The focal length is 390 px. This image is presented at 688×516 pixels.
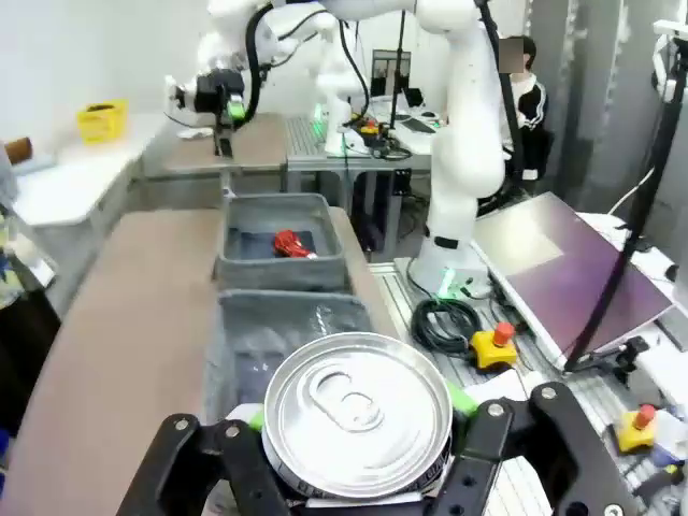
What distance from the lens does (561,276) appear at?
0.88m

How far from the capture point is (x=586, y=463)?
7.1cm

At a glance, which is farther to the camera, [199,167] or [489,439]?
[199,167]

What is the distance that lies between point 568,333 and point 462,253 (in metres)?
0.31

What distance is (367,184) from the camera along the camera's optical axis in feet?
7.40

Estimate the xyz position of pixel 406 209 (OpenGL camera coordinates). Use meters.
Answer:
(0.451, 0.405, -2.827)

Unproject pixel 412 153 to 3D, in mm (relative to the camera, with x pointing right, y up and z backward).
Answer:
(329, 548, -1859)

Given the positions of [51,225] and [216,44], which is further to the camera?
[51,225]

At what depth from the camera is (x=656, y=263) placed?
1180mm

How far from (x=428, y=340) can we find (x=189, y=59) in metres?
2.76

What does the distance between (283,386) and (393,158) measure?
5.883 ft

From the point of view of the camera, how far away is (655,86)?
1617mm

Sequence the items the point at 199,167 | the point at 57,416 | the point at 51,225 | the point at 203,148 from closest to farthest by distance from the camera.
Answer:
the point at 57,416 < the point at 51,225 < the point at 199,167 < the point at 203,148

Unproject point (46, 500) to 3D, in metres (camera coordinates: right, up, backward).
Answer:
(-0.362, -0.286, -0.306)

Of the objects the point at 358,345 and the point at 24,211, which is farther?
the point at 24,211

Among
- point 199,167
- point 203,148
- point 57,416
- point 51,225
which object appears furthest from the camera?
point 203,148

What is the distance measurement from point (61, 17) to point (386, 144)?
2044 mm

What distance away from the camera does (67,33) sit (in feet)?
5.17

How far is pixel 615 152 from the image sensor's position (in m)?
2.08

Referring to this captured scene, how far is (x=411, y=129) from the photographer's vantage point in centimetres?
220.6

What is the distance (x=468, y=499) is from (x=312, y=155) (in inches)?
72.19

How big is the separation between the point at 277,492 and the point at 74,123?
8.726 ft

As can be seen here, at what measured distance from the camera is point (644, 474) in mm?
498
